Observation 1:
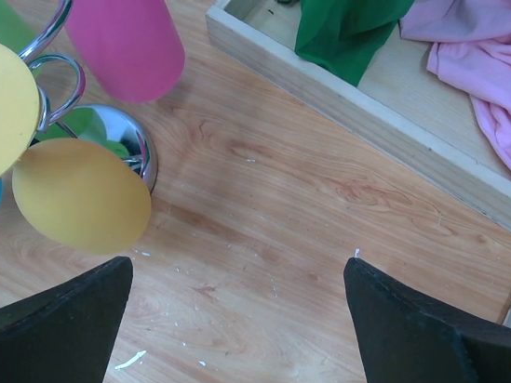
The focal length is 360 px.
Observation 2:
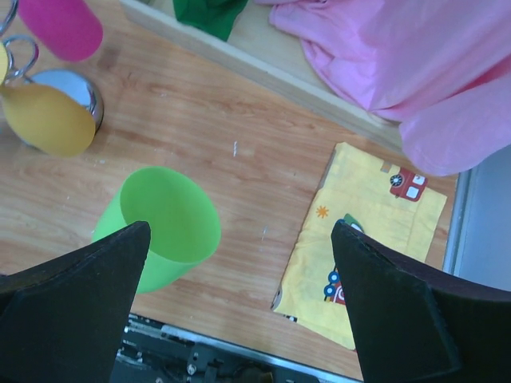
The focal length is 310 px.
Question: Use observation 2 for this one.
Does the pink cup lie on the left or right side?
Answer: left

